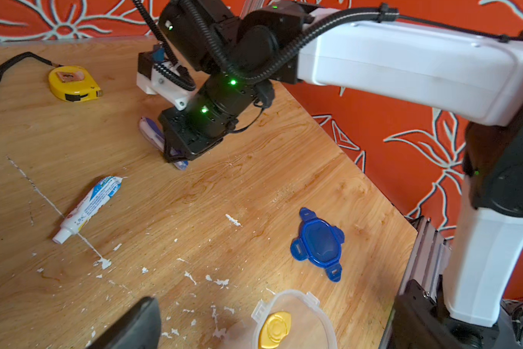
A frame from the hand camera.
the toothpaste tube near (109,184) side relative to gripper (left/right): left
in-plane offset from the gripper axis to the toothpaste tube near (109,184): 220mm left, 91mm down
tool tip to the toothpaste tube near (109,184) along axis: 229mm
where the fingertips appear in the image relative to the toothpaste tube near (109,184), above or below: below
